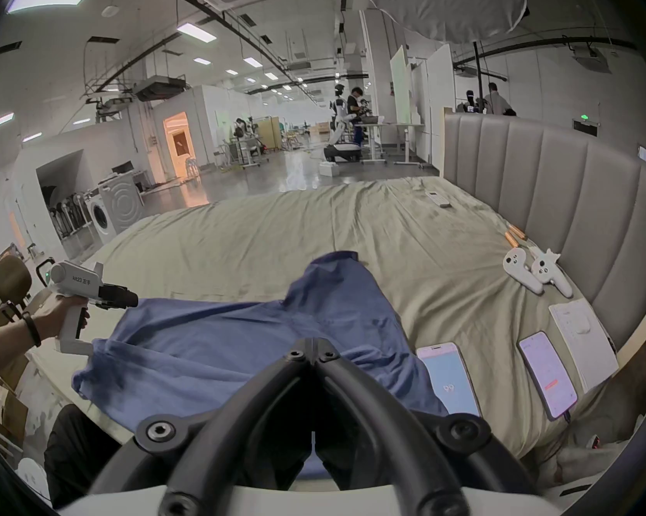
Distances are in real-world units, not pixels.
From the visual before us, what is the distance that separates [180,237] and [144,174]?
7536 mm

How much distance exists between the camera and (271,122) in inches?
236.09

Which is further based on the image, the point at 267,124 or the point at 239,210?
the point at 267,124

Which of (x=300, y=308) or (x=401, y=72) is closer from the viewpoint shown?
(x=300, y=308)

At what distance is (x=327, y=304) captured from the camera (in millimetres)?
409

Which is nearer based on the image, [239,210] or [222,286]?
[222,286]

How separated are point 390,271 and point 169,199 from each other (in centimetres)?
506.7

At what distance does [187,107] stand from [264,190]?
218.22 inches

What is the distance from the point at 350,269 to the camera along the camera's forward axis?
0.48 metres

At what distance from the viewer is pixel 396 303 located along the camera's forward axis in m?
0.40

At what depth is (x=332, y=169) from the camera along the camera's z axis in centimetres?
309.0

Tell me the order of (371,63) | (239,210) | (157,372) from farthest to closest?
(371,63) → (239,210) → (157,372)

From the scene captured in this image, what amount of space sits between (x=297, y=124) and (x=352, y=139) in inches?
127.88

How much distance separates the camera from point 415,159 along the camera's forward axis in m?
3.65

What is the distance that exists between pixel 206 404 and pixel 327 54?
8.53 m

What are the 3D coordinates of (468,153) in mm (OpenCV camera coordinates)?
(619, -428, 726)

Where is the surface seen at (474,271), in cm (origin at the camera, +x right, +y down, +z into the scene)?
(34.8, 3.4, 43.1)

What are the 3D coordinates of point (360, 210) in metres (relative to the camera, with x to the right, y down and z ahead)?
(0.135, -0.170, 0.770)

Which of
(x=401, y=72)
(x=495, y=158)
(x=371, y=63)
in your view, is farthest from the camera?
(x=371, y=63)

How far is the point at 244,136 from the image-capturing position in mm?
5597

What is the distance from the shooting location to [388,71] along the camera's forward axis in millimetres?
4091

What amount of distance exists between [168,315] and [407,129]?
4.22m

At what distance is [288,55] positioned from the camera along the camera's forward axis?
522.1cm
